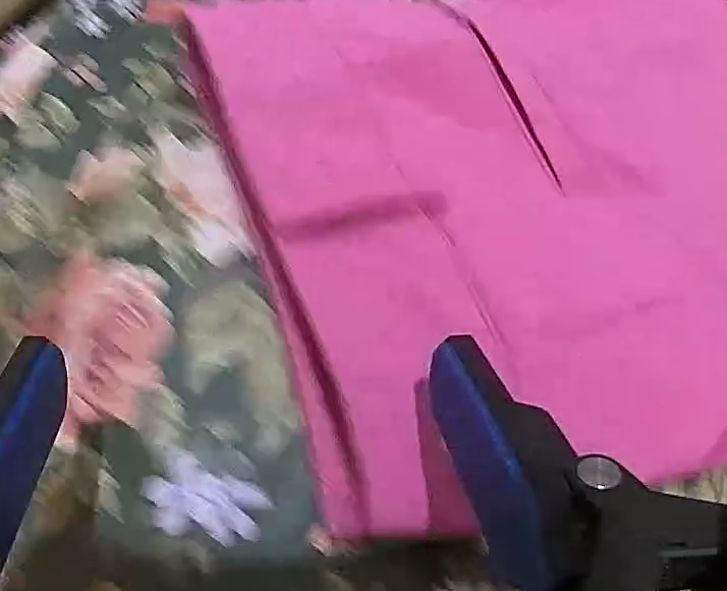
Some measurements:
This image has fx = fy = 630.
* **sensor-to-floral bedspread seen at (42, 244) distance:** 19.7cm.
* **distance from camera to pixel (312, 491):** 15.1cm.
* **depth to pixel (264, 562):** 14.1cm.
* **distance from pixel (264, 562) to the floral bedspread seen at (42, 244):** 13.3cm.
* **camera range to pixel (294, 140):** 18.5cm.
